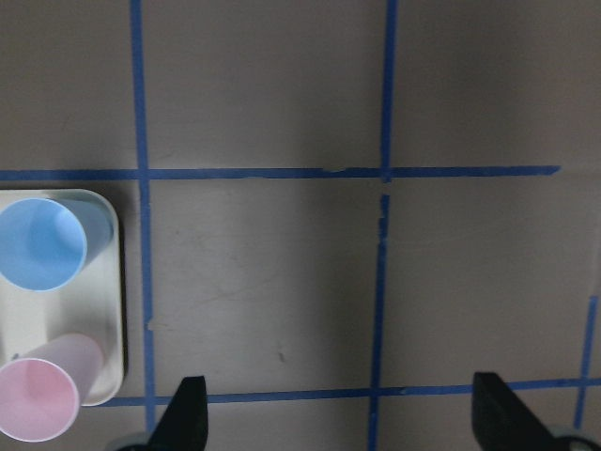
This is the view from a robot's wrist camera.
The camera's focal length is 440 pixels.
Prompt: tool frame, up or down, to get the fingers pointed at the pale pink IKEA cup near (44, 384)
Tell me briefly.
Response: Move down.

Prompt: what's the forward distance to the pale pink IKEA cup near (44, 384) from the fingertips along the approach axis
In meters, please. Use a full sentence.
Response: The forward offset of the pale pink IKEA cup near (44, 384) from the gripper's fingertips along the approach axis is 0.254 meters.

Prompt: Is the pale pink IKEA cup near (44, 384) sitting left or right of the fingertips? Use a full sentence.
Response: To line up with the pale pink IKEA cup near (44, 384), the gripper must shift left.

